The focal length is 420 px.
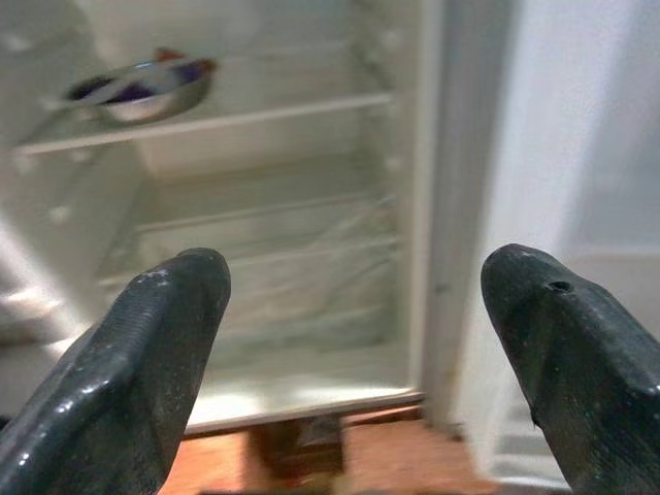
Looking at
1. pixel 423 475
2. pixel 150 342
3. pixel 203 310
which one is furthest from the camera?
pixel 423 475

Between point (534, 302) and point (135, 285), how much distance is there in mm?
72

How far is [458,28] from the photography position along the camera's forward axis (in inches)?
10.72

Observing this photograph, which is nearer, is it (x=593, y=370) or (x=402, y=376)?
(x=593, y=370)

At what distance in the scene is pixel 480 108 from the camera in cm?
30.2

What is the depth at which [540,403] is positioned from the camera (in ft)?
0.259

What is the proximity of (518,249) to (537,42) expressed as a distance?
0.614ft

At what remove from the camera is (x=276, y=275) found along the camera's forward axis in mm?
562

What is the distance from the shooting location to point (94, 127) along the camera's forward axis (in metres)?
0.419

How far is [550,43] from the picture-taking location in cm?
21.8

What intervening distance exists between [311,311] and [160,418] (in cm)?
55.1

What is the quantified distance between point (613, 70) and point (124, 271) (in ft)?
1.794

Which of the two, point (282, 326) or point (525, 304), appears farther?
point (282, 326)

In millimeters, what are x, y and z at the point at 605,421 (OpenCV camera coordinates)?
(41, 26, 62)

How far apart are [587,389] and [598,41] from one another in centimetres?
18.6

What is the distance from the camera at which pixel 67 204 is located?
0.480 m

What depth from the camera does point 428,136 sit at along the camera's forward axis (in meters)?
0.358

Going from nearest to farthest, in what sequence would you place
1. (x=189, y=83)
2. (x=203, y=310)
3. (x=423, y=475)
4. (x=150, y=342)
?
(x=150, y=342) < (x=203, y=310) < (x=189, y=83) < (x=423, y=475)

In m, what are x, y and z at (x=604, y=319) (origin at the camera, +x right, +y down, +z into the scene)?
(0.043, 0.011, 0.065)

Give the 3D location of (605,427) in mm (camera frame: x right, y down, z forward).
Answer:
(41, 27, 62)

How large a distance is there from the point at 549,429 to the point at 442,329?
39.4 cm

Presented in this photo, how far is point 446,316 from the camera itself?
44.4cm

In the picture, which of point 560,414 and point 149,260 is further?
point 149,260
